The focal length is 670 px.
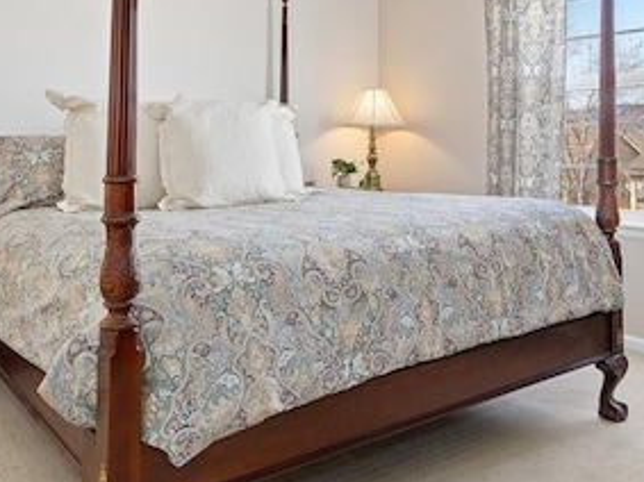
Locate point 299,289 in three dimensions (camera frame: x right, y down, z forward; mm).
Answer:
(-63, 121, 1805)

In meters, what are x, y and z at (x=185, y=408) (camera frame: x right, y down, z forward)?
(-0.31, 0.37, 1.57)

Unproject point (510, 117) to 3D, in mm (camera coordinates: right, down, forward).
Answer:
(1147, -770, 4043)

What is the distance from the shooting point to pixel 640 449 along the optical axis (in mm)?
2570

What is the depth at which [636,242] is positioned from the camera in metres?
3.64

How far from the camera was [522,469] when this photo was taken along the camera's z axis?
2416 mm

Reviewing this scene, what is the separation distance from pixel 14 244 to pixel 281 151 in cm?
142

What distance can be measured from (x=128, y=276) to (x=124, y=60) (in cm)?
49

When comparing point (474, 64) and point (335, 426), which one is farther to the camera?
point (474, 64)

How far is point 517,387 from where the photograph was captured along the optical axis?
251 centimetres

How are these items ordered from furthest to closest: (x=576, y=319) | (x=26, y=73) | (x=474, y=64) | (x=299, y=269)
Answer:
(x=474, y=64), (x=26, y=73), (x=576, y=319), (x=299, y=269)

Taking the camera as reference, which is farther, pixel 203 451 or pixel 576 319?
pixel 576 319

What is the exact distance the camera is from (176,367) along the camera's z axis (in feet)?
5.11

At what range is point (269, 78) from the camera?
4.42 meters

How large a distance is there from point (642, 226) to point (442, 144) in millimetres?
1430

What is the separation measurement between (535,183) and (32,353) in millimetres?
2964

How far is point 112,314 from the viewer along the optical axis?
1490 mm

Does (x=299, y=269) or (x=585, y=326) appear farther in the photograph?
(x=585, y=326)

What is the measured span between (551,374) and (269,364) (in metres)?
1.33

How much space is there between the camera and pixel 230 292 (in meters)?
1.67

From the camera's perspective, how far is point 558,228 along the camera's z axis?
2.59 meters

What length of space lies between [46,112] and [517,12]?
2813 millimetres

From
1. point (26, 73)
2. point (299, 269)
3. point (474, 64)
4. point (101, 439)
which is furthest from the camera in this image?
point (474, 64)
